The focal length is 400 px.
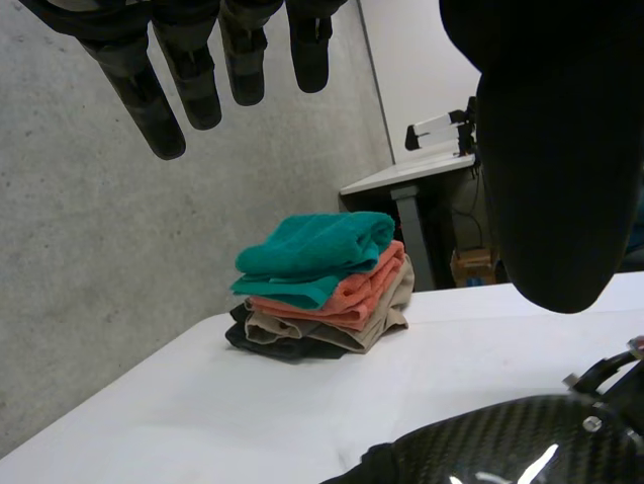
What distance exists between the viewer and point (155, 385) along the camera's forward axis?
2.097ft

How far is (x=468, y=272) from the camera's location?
186.7 centimetres

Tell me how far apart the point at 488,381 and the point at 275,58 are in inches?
53.36

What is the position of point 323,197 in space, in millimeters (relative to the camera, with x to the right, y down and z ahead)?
(4, -181, 1643)

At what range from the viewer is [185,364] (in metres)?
0.69

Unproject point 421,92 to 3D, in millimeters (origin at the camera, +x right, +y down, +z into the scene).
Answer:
(624, -940, 2496)

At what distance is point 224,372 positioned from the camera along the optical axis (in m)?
0.62

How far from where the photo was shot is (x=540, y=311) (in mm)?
541

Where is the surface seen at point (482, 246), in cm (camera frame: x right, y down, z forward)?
(88.4, 2.5, 217.3)

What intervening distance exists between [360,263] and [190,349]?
410 mm

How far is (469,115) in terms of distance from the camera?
6.019 feet

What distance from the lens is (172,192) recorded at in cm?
90.7

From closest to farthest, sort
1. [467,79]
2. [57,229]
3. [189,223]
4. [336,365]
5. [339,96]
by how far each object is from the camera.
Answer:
[336,365]
[57,229]
[189,223]
[339,96]
[467,79]

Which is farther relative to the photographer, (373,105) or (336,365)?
(373,105)

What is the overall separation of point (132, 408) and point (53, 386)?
5.93 inches

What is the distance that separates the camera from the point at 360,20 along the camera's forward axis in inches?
99.49

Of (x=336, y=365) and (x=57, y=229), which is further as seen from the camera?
(x=57, y=229)

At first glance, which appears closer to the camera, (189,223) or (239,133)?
(189,223)

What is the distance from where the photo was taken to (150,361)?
75.2 centimetres

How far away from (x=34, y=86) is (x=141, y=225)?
294mm

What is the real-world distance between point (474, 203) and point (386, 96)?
95.0cm

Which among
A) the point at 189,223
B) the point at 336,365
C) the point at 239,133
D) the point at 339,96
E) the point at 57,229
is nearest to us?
the point at 336,365

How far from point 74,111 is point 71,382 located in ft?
1.56
